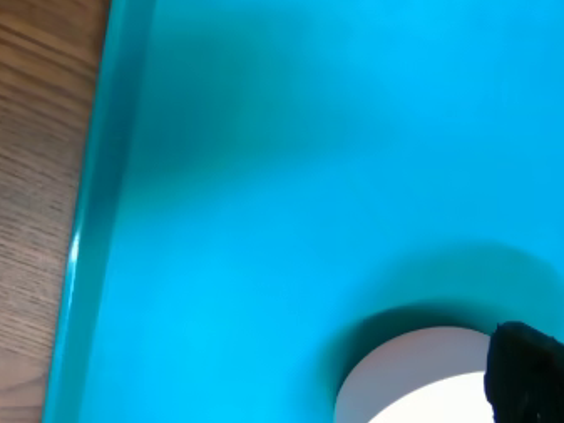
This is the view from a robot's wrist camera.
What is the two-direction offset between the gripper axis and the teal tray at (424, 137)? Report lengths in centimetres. right by 8.5; down by 2.8
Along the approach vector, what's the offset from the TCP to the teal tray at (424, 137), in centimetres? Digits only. 14.6
